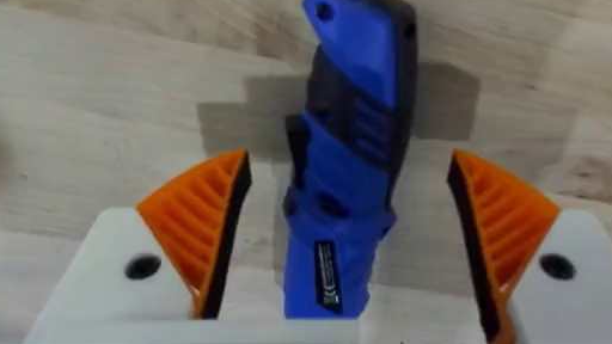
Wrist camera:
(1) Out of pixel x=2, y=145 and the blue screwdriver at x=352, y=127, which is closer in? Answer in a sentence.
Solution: Pixel x=2, y=145 and the blue screwdriver at x=352, y=127 differ in depth, and the closer of them is the blue screwdriver at x=352, y=127.
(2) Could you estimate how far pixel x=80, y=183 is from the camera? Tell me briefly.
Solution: The depth of pixel x=80, y=183 is 25.9 cm.
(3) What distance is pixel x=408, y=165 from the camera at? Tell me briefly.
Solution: The depth of pixel x=408, y=165 is 24.0 cm.
